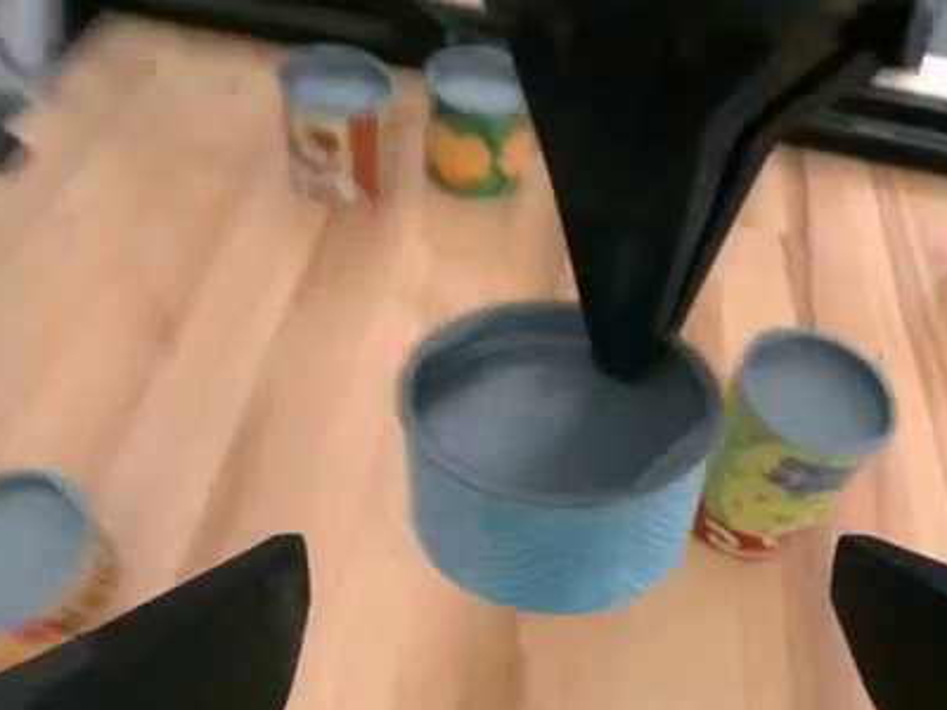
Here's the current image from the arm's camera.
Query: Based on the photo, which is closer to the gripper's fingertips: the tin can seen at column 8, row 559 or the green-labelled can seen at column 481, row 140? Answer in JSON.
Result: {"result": "tin can"}
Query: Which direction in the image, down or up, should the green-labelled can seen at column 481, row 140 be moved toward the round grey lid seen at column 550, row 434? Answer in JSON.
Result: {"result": "down"}
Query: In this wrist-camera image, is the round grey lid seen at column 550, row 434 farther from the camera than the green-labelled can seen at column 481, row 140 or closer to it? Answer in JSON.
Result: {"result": "closer"}
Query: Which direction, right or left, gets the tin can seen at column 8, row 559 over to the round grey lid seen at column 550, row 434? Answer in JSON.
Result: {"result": "right"}
